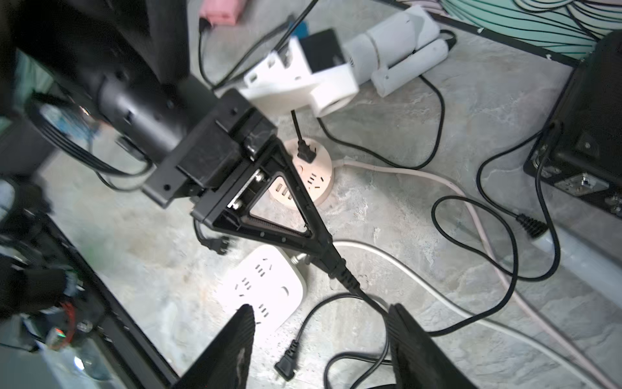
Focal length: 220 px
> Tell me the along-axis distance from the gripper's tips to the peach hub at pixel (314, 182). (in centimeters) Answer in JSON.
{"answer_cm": 24.2}
